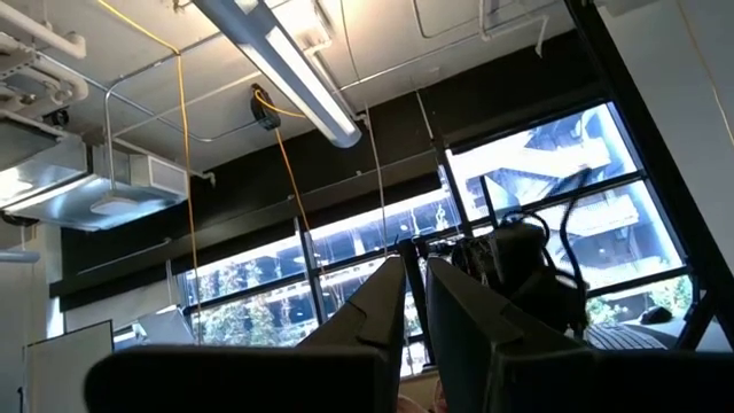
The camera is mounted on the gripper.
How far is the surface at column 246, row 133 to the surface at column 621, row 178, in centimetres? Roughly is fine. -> 318
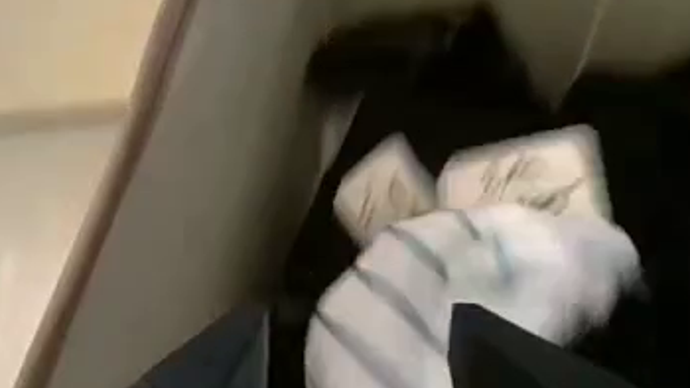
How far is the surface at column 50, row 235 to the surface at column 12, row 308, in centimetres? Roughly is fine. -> 5
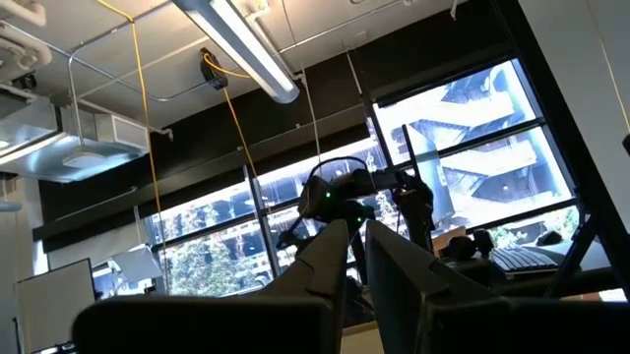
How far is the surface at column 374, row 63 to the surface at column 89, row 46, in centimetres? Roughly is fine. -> 245
